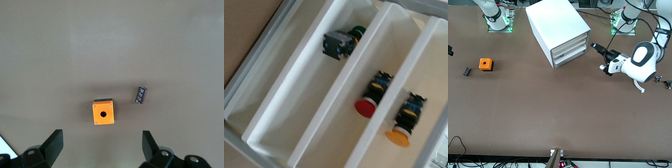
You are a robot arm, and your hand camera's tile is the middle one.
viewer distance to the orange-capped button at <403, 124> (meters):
0.337
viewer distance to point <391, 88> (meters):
0.263
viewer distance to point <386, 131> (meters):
0.342
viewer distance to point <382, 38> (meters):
0.327
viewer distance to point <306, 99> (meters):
0.350
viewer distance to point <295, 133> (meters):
0.351
